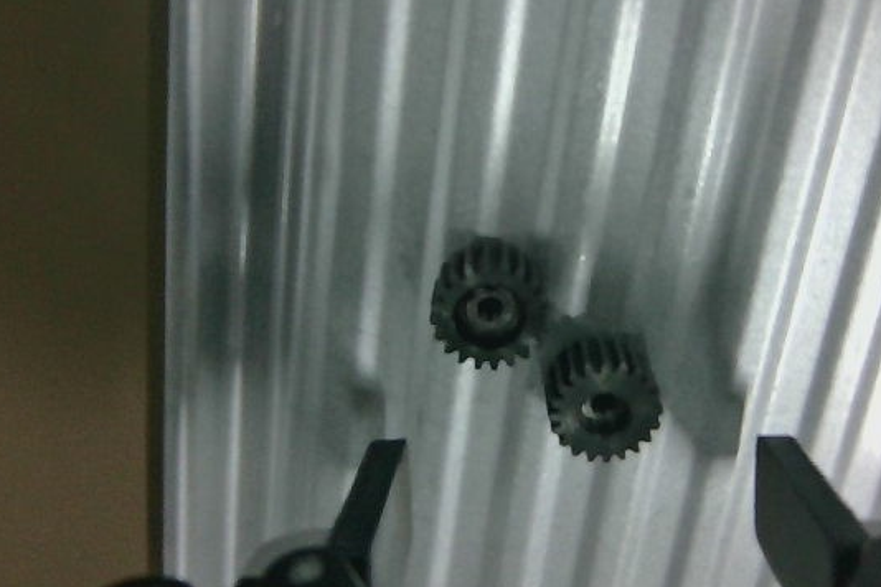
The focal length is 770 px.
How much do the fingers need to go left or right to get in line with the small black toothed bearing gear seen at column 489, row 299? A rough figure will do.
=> Close to 2 cm left.
